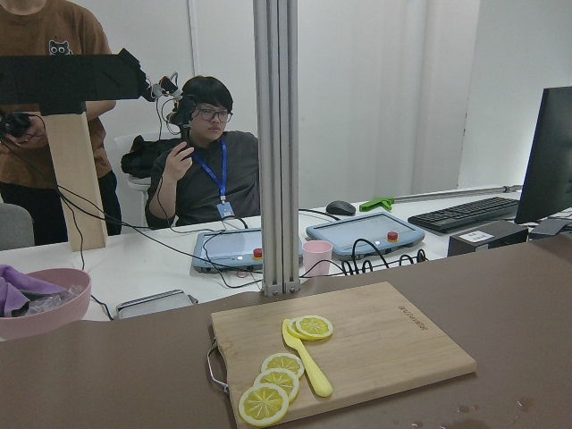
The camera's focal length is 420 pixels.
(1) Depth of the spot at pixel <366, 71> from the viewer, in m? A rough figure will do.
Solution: 2.7 meters
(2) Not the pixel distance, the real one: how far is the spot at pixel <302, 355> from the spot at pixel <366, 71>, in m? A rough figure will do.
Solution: 2.5 meters
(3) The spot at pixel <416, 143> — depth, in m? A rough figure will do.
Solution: 2.6 meters
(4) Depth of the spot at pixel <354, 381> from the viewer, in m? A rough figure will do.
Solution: 0.5 meters
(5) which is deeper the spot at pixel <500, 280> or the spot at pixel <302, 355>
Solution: the spot at pixel <500, 280>
